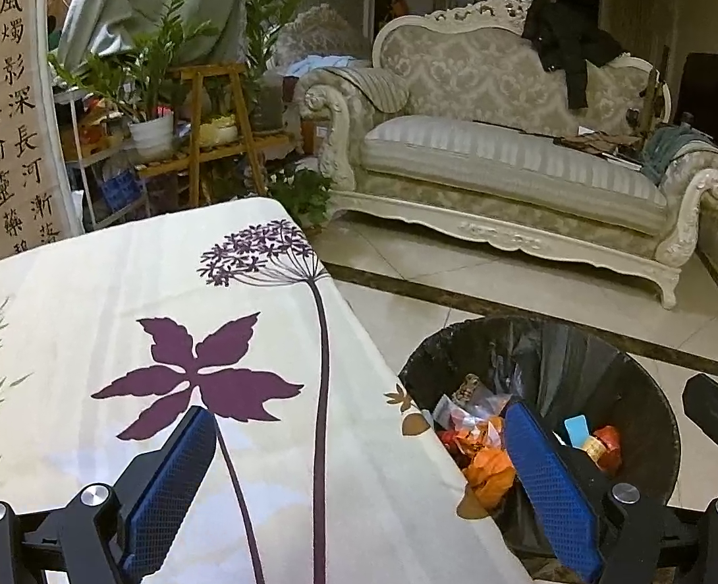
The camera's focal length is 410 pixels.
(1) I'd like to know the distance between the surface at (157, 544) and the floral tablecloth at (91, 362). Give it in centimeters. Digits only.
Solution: 23.4
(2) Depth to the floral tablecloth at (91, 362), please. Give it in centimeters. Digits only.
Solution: 23.8
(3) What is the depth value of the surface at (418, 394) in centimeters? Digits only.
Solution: 36.4
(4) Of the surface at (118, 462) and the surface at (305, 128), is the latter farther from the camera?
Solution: yes
